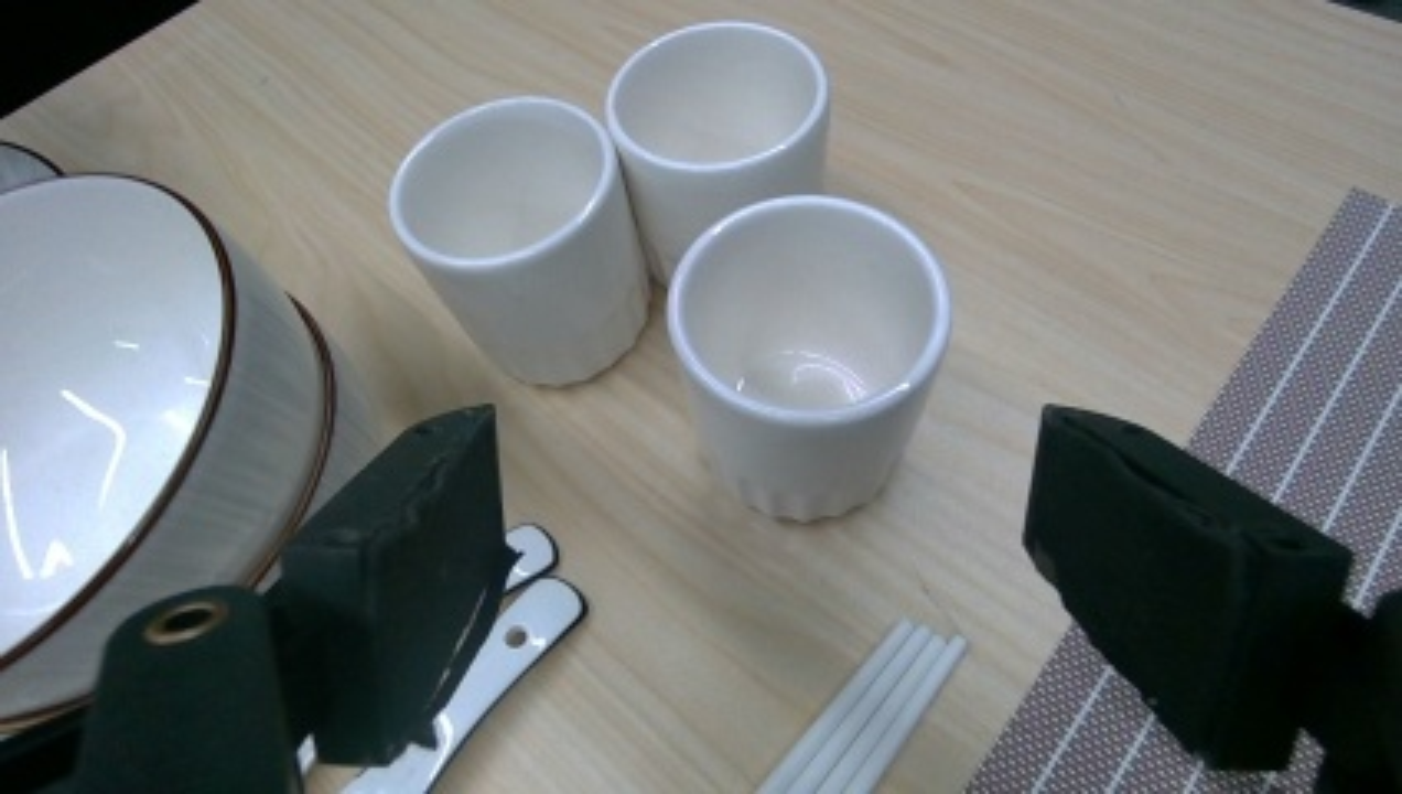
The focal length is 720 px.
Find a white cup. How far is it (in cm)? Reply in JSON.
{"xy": [507, 196], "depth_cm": 22.6}
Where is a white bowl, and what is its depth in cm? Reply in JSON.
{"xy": [166, 382], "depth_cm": 17.6}
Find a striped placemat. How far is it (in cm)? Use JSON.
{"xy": [1297, 435], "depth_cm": 20.5}
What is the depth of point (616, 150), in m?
0.192
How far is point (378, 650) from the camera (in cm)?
6.5
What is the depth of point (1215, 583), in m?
0.063
